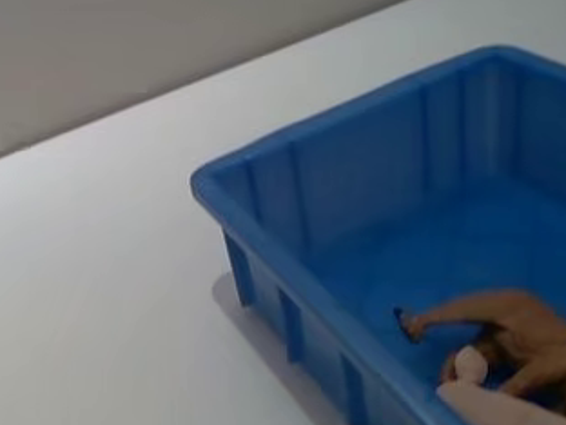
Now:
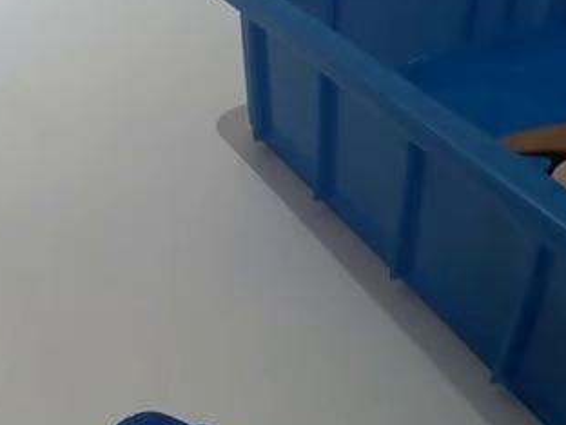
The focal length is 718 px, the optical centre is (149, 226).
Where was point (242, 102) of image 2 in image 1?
[230, 272]
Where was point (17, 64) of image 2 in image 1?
[42, 239]
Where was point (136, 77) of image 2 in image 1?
[143, 246]
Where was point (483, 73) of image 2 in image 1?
[437, 230]
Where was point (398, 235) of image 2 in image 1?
[347, 406]
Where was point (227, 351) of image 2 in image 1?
out of view
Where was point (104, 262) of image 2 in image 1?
out of view
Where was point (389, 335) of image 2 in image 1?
out of view
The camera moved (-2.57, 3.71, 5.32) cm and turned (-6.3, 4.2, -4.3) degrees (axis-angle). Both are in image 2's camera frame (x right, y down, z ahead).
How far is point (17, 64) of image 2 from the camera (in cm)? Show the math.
Match in image 1: (42, 239)
Lens distortion: small
Without the rotation = (42, 239) rotated by (6.3, -4.2, 4.3) degrees = (-11, 149)
Parallax in y = 149 - 64 = 85 px
Pixels from centre = 149 - 226 = -77 px
Depth = (focal length · move down - pixels from centre · move ahead) / parallax = (718 · 3.71 - (-77) · 5.32) / 85 = (2663.78 - (-409.64)) / 85 = 3073.42 / 85 = 36.2 cm
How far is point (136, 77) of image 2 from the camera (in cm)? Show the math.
Match in image 1: (143, 246)
Lens distortion: small
Without the rotation = (143, 246) rotated by (6.3, -4.2, 4.3) degrees = (92, 164)
Parallax in y = 164 - 77 = 87 px
Pixels from centre = 164 - 226 = -62 px
Depth = (focal length · move down - pixels from centre · move ahead) / parallax = (718 · 3.71 - (-62) · 5.32) / 87 = (2663.78 - (-329.84)) / 87 = 2993.62 / 87 = 34.4 cm
